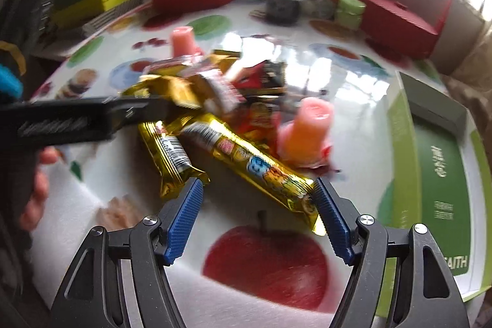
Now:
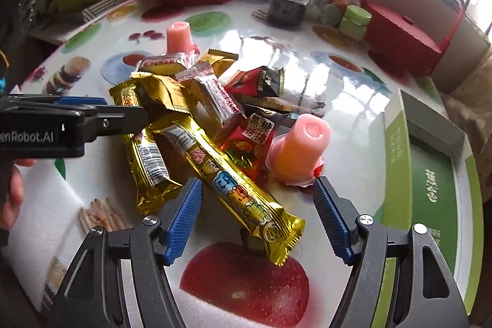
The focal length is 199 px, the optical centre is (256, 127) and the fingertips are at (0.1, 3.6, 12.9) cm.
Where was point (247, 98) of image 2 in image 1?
[253, 90]
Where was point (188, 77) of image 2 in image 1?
[196, 73]
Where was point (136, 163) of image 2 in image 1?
[160, 154]
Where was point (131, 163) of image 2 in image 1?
[153, 155]
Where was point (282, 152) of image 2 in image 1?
[290, 136]
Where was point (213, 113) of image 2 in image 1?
[222, 105]
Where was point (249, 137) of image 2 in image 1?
[259, 124]
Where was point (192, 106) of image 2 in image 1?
[203, 101]
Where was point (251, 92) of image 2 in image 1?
[256, 85]
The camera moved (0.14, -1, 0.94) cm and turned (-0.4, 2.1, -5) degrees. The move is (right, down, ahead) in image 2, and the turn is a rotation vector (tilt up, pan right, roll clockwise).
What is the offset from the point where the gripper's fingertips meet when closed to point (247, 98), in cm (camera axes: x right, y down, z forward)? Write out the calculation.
Same point in image 1: (253, 90)
Lens distortion: small
With the camera's turn undone = (253, 90) rotated by (0.4, -2.1, 5) degrees = (249, 88)
Shift in y = 88 − 98 = -10 px
Pixels from centre = 88 − 127 = -39 px
Depth = (focal length × move down − pixels from centre × move ahead) ÷ shift = (199 × (-1) − (-39) × 0.94) ÷ (-10) = (-199 − (-36.66)) ÷ (-10) = -162.34 ÷ (-10) = 16.2 cm
Right of the camera = (x − centre x) × depth ÷ focal length = (247 − 256) × 16.2 ÷ 199 = -0.7 cm
Down from the camera = (y − centre y) × depth ÷ focal length = (98 − 127) × 16.2 ÷ 199 = -2.4 cm
Offset = (right, down, depth) − fingertips = (-0.7, -2.4, 16.2) − (0.1, 3.6, 12.9) = (-0.8, -6.0, 3.3) cm
Between the fingers? no
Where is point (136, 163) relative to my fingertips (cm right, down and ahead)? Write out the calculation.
Same point in image 1: (160, 154)
Lens distortion: too large to triangulate
Estimated depth ≈ 11.4 cm
Right of the camera ≈ -7.9 cm
Down from the camera ≈ 2.4 cm
Offset = (right, down, depth) − fingertips = (-7.9, 2.4, 11.4) − (0.1, 3.6, 12.9) = (-8.0, -1.2, -1.5) cm
Between the fingers? no
